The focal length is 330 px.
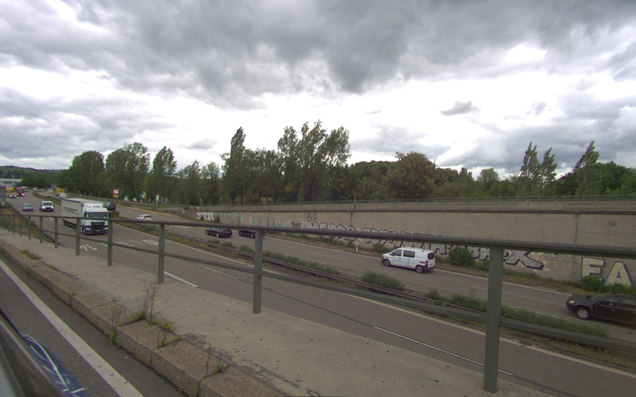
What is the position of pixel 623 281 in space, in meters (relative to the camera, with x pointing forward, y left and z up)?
(24.49, -23.01, -6.09)

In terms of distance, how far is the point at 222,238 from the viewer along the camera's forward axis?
43955mm

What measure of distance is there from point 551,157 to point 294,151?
46.6 metres

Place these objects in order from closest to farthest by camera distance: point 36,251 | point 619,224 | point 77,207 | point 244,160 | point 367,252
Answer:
point 36,251 < point 619,224 < point 367,252 < point 77,207 < point 244,160

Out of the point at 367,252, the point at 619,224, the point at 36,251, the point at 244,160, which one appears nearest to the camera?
the point at 36,251

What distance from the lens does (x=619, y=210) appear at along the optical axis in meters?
24.7

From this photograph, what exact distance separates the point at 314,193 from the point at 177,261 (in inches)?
1581

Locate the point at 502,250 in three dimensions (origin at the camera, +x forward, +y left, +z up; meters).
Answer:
(29.81, -17.09, -4.65)

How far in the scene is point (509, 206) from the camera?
3515cm

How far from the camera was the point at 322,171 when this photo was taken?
63323 millimetres

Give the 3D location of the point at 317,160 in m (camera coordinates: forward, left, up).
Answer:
(67.46, -1.00, 7.35)

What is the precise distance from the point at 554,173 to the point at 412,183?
1720 cm

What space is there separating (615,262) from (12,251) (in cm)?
3523

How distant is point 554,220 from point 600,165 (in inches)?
504

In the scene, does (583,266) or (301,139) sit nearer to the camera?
(583,266)

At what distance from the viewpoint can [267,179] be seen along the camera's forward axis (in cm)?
6482

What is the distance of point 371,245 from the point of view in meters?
38.9

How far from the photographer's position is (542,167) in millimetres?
42815

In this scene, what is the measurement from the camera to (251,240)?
44736mm

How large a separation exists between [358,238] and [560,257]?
19.7 meters

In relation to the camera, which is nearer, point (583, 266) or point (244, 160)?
point (583, 266)

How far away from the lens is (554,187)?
41369 millimetres

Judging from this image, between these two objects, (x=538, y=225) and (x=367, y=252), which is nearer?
(x=538, y=225)
